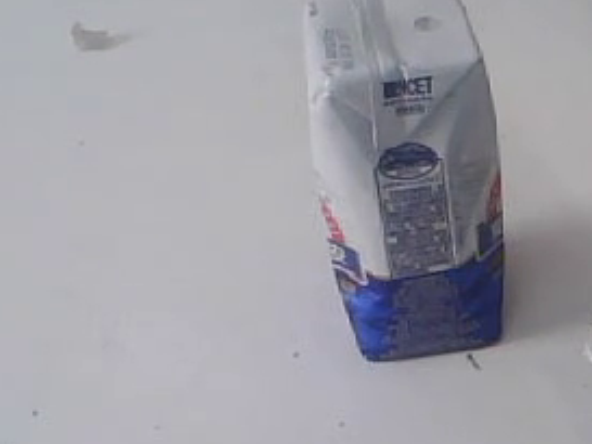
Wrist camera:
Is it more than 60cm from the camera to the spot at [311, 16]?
No
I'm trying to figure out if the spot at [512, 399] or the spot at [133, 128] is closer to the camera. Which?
The spot at [512, 399]
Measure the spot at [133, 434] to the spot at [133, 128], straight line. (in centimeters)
17.2cm
